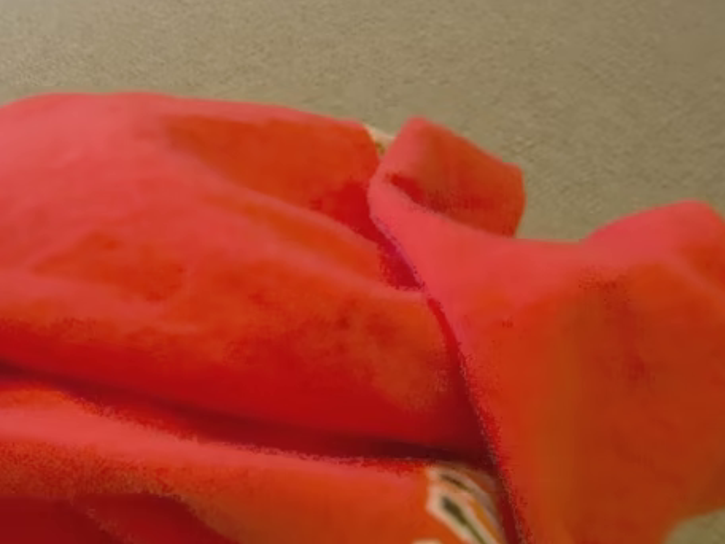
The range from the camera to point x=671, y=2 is 394 mm.
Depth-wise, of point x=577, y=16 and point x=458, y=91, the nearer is point x=458, y=91.
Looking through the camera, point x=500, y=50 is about 329 mm away.
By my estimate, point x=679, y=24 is 376 mm from the camera.
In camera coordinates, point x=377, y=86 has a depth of 291 mm.
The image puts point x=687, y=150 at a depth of 299 mm.
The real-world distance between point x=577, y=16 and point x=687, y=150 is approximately 94 mm.
